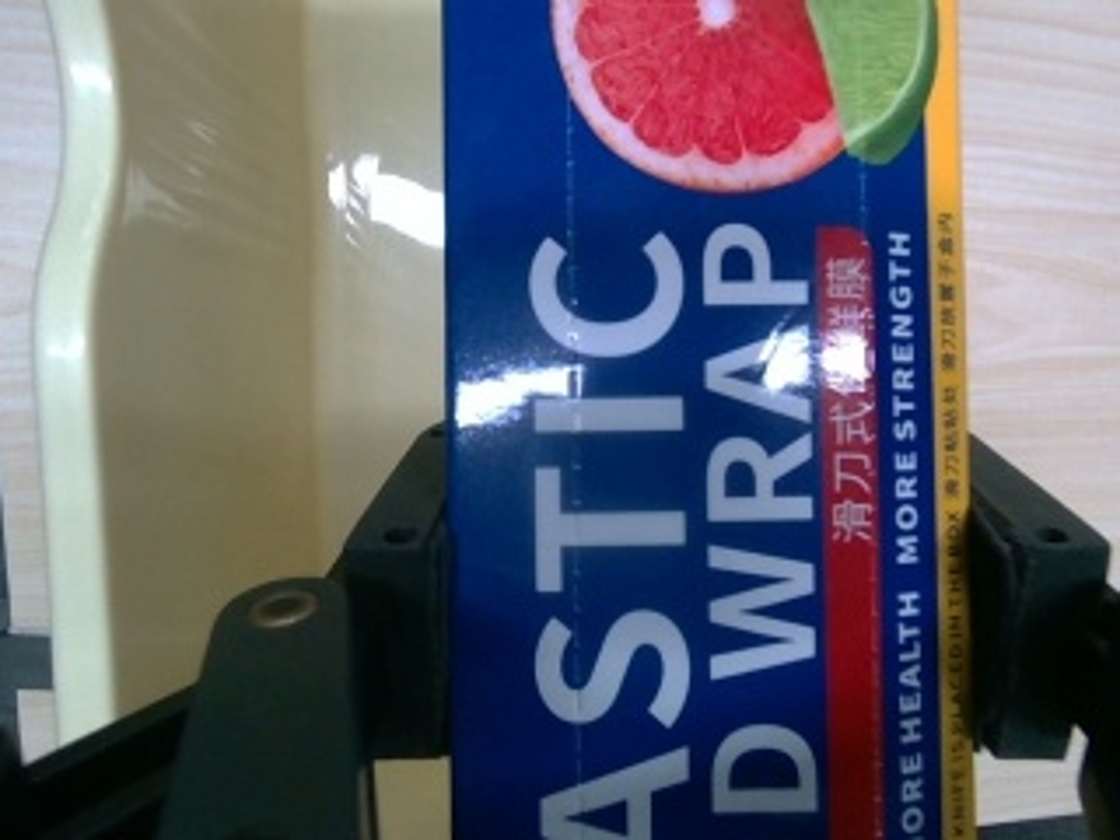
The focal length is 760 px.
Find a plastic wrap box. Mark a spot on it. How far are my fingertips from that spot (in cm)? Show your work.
Where the fingertips would meet: pixel (677, 470), depth ≈ 11.4 cm
Plastic wrap box: pixel (694, 435), depth ≈ 7.8 cm
Forward = object depth - fingertip depth = 7.8 - 11.4 = -3.6 cm
Right of the fingertips ≈ -0.1 cm
Down from the fingertips ≈ -0.6 cm
Total distance = √(forward² + right² + down²) = √((-3.6)² + (-0.1)² + (-0.6)²) = 3.7 cm
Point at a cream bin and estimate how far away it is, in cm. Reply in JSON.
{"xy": [201, 351], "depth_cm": 18.4}
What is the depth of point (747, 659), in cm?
7.8
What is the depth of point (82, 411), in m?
0.134
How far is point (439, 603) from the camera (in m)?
0.075
